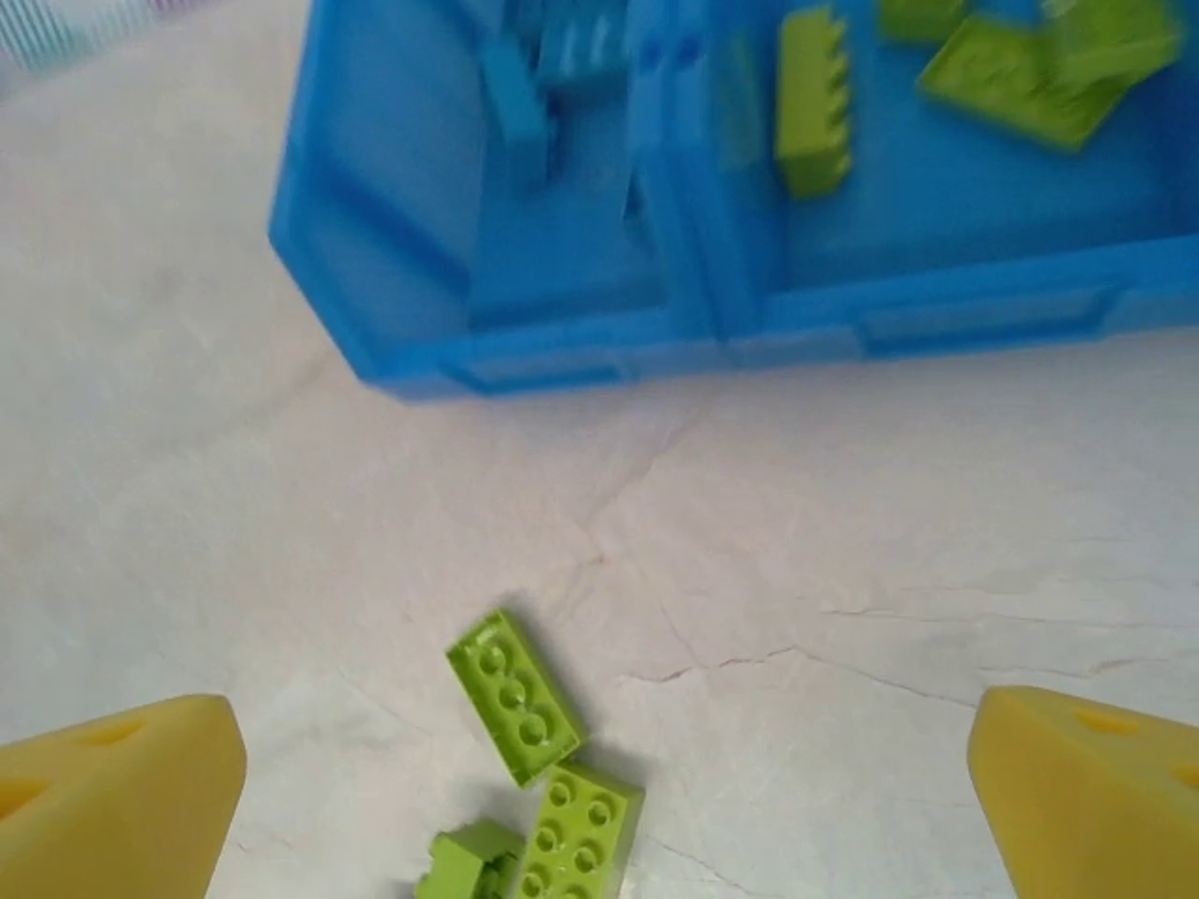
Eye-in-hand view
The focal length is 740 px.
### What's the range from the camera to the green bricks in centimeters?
about 29.5cm

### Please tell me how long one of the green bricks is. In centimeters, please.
about 6.2cm

